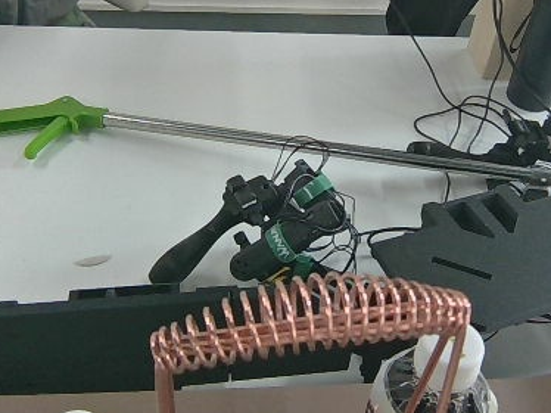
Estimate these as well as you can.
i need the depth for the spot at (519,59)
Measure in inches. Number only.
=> 37.4
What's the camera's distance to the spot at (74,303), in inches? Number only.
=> 20.6
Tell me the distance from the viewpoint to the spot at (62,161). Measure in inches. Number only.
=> 33.6
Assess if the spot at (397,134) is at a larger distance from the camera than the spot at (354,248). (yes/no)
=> yes
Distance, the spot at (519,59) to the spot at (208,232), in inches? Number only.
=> 21.3
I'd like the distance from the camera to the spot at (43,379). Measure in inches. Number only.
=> 22.6
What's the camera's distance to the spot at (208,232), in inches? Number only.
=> 27.4
